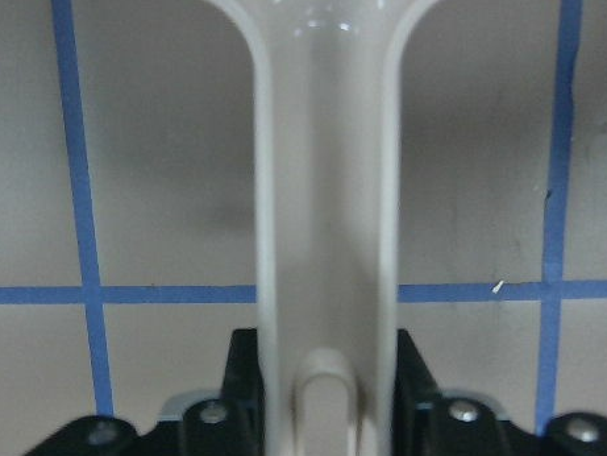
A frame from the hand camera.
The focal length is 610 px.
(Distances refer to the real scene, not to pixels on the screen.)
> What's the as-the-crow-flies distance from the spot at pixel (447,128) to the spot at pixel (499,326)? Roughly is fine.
108 mm.
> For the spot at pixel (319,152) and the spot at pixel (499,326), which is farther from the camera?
The spot at pixel (499,326).
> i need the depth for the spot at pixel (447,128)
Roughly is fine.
305 mm.
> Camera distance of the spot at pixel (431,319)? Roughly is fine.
325 mm.
